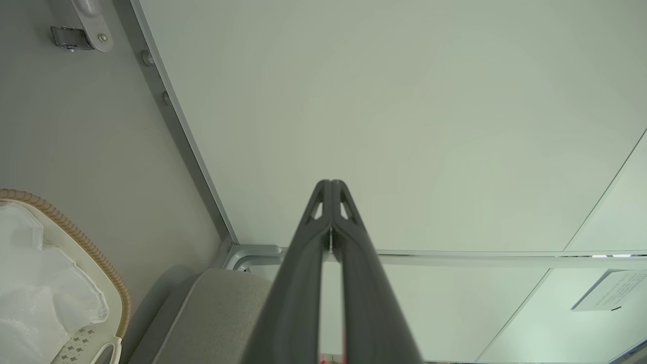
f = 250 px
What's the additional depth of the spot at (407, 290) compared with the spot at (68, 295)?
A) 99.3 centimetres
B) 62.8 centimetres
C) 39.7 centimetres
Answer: B
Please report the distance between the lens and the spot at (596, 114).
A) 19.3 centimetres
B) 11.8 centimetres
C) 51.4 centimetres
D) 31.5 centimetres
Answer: C
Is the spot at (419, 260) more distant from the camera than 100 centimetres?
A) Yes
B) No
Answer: B
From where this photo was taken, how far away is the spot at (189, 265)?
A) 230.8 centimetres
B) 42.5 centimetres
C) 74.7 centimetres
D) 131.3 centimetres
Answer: C
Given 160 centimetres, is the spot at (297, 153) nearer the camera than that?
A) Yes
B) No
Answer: A
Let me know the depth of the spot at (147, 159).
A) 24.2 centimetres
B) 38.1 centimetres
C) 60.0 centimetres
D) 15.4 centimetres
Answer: C
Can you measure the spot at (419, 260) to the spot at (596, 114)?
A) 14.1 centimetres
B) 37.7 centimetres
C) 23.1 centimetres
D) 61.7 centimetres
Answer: D
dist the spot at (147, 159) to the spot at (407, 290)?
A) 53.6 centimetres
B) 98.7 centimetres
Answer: B
